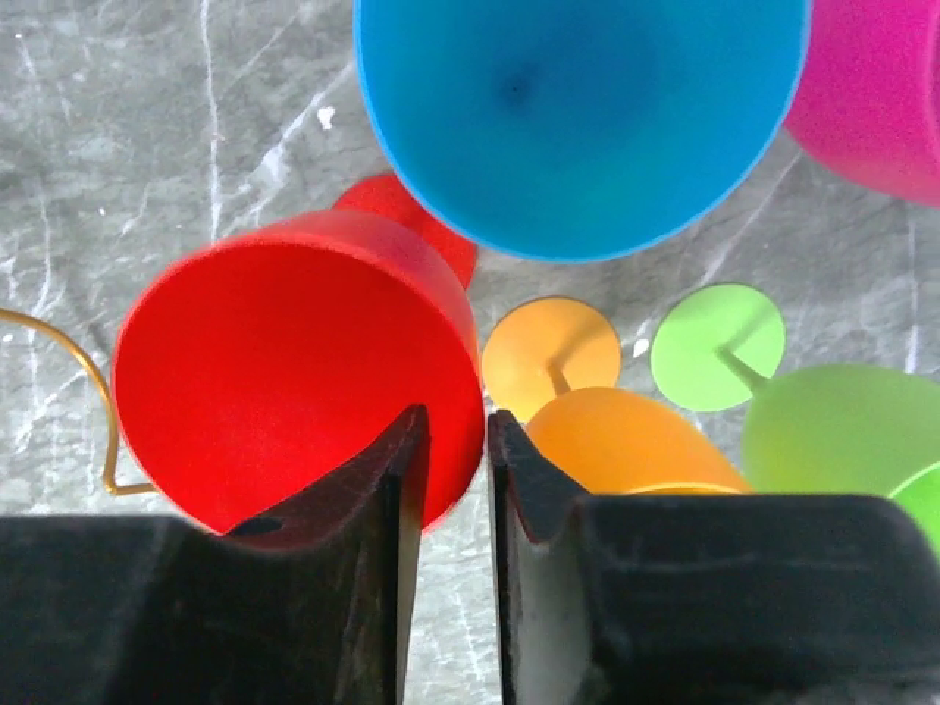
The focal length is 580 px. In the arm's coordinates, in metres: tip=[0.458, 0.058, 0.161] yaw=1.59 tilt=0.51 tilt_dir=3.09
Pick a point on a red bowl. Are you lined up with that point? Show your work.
Red bowl: pixel (282, 344)
Spot straight below the gripper: (463, 274)
Offset right in the picture ≈ -0.058 m
Offset up in the picture ≈ 0.005 m (as if seen from straight overhead; perspective puts the point's pixel below the landing spot)
Picture right, in the arm's axes = (cos(yaw), sin(yaw)) = (cos(1.59), sin(1.59)) = (-0.019, 1.000)
Picture up, in the arm's axes = (-sin(yaw), cos(yaw)) = (-1.000, -0.019)
Move = offset right · picture right + offset up · picture up = -0.058 · (-0.019, 1.000) + 0.005 · (-1.000, -0.019) = (-0.004, -0.058) m
Goal = tip + move = (0.458, 0.058) + (-0.004, -0.058) = (0.454, 0.000) m
Length of the move = √((-0.004)² + (-0.058)²) = 0.058 m
Lined up (within 0.02 m)? 0.058 ≥ 0.02, so no
